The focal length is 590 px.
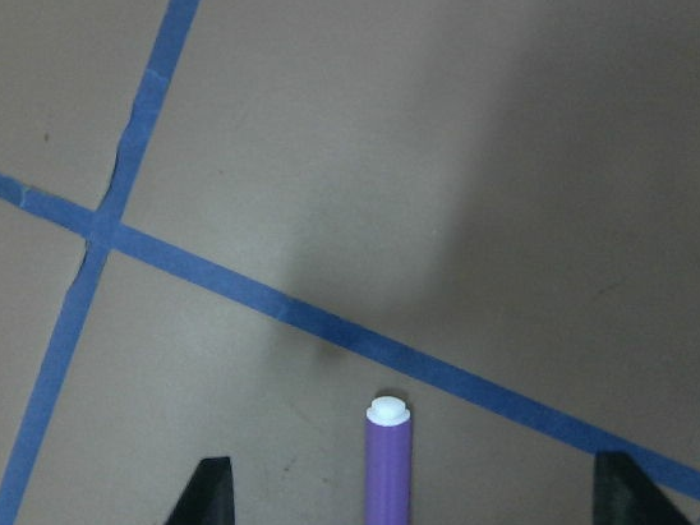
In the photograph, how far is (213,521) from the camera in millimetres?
128

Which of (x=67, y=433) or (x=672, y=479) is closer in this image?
(x=672, y=479)

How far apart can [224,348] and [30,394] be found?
78 millimetres

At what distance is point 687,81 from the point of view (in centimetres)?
18.9

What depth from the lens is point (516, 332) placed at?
0.673ft

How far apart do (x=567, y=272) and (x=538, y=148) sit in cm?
4.3

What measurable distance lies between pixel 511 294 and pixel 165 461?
14.2 cm

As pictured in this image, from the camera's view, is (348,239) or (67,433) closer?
(348,239)

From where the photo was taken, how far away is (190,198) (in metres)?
0.21

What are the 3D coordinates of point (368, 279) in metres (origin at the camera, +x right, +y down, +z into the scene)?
(0.007, 0.006, 0.208)

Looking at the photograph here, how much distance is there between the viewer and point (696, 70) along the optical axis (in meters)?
0.19

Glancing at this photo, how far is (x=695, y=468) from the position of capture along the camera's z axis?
0.674 feet

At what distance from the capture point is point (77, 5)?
20.6 cm

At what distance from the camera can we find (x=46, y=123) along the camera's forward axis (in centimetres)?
21.2

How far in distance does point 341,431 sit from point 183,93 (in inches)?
5.20

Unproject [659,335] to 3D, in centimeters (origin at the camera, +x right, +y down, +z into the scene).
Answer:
(10.6, 2.5, 20.0)

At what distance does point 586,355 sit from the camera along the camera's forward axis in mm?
204

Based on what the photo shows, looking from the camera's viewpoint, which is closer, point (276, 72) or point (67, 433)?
point (276, 72)

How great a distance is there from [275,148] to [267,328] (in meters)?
0.06

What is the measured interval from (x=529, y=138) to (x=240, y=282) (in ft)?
0.36

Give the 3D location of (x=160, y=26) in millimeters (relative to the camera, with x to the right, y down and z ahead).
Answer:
(-65, -81, 204)
